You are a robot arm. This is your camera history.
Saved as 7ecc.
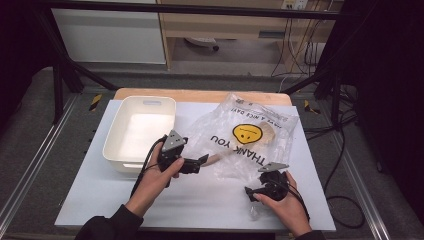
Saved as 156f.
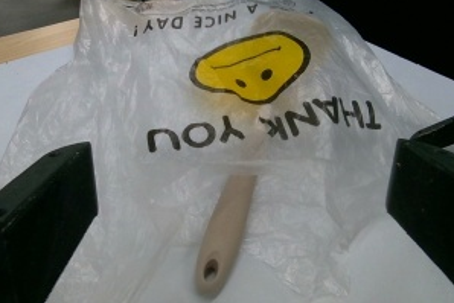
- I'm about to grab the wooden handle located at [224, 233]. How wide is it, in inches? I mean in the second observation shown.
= 0.9
